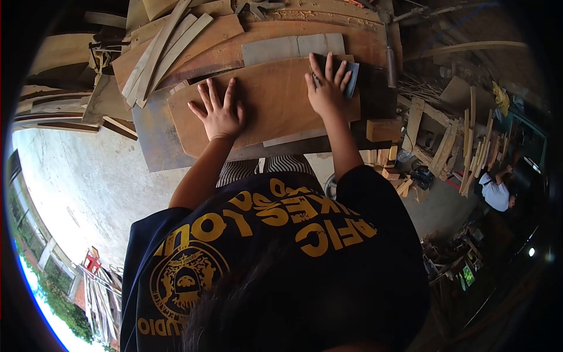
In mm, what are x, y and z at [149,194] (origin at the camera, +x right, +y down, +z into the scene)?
(-1299, 176, 1392)

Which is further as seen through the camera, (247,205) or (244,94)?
(244,94)

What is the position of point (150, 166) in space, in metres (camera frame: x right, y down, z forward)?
(-0.463, -0.034, 0.504)

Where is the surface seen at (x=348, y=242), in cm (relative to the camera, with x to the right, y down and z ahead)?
(7.7, 7.8, 19.6)

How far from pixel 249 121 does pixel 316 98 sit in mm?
172

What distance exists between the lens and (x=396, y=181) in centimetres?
148.2

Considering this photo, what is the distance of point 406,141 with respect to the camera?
52.31 inches

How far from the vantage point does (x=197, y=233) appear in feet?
0.522

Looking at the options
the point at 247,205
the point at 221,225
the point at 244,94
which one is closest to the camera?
the point at 221,225

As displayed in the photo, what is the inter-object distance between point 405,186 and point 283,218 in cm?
196.1

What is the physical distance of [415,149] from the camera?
1.237 meters

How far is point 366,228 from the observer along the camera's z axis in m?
0.228

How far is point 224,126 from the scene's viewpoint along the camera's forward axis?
0.389m

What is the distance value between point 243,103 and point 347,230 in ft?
1.167

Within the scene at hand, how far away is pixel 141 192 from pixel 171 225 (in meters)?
1.711

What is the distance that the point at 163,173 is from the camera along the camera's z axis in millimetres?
1321

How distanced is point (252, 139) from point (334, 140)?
209 mm

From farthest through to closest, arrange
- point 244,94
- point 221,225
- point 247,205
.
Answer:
point 244,94
point 247,205
point 221,225

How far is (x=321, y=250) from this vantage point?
7.05 inches

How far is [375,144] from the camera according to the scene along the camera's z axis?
1.827 ft

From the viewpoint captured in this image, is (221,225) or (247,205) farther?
(247,205)

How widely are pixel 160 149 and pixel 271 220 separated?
20.04 inches
